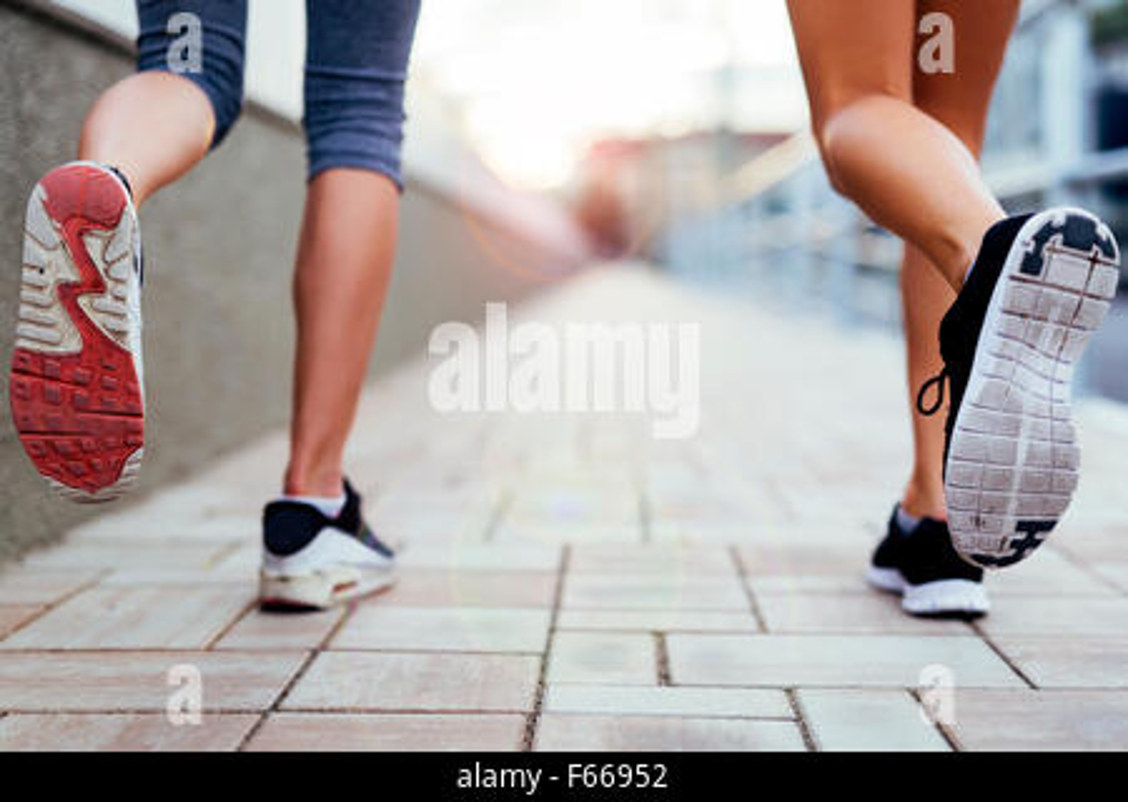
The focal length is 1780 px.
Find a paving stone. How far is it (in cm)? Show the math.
Location: (830, 660)
Endpoints: (670, 657), (1008, 667)
Apparent span = √((1008 − 670)² + (667 − 657)²) = 338 px
Real span ≈ 27.8 cm
Depth = focal length × real span ÷ apparent span = 1780 × 27.8 ÷ 338 = 146.4 cm
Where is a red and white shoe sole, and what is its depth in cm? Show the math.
Location: (81, 337)
Endpoints: (78, 164), (83, 499)
Apparent span = √((83 − 78)² + (499 − 164)²) = 335 px
Real span ≈ 24.4 cm
Depth = focal length × real span ÷ apparent span = 1780 × 24.4 ÷ 335 = 129.6 cm
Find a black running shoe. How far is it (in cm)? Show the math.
Location: (1018, 379)
Endpoints: (983, 565), (1054, 209)
Apparent span = √((1054 − 983)² + (565 − 209)²) = 363 px
Real span ≈ 26.2 cm
Depth = focal length × real span ÷ apparent span = 1780 × 26.2 ÷ 363 = 128.5 cm
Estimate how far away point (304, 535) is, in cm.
157.1
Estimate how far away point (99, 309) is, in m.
1.288
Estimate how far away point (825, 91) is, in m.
1.437
